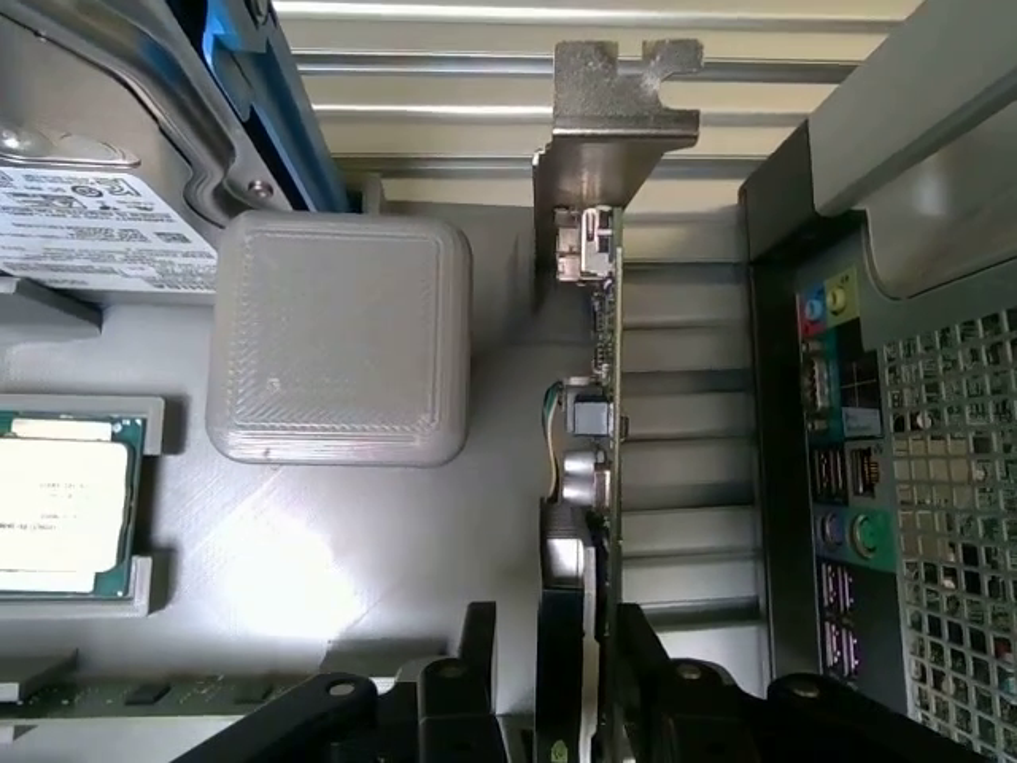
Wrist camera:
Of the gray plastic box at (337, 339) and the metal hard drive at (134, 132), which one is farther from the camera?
The metal hard drive.
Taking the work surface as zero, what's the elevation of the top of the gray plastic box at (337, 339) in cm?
Roughly 14 cm.
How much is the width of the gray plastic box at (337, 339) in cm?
Roughly 3 cm.
